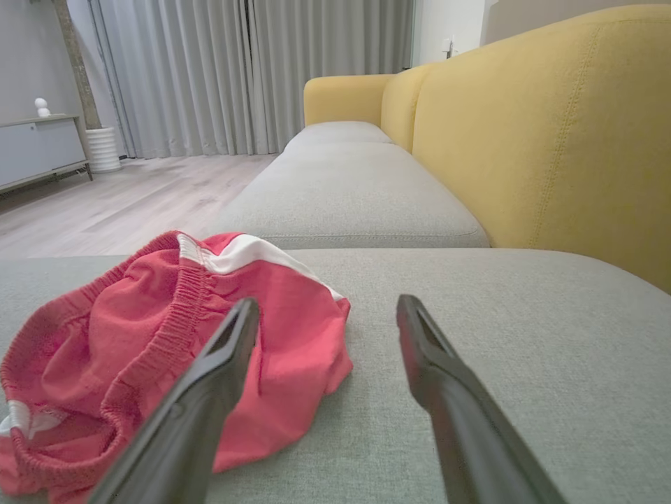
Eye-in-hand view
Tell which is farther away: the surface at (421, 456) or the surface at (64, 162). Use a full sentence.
Of the surface at (421, 456) and the surface at (64, 162), the one farther from the camera is the surface at (64, 162).
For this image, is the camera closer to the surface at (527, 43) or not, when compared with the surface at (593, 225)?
Nope
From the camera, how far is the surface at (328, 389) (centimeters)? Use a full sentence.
The camera depth at the surface at (328, 389) is 19.8 centimeters.
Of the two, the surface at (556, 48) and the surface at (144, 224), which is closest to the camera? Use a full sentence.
Between the surface at (556, 48) and the surface at (144, 224), the one closer to the camera is the surface at (556, 48).
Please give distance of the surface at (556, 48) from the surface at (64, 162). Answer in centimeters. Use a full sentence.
Measured point to point, the surface at (556, 48) and the surface at (64, 162) are 300.9 centimeters apart.
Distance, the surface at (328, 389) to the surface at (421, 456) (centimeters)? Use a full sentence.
From the surface at (328, 389) to the surface at (421, 456) it is 6.4 centimeters.
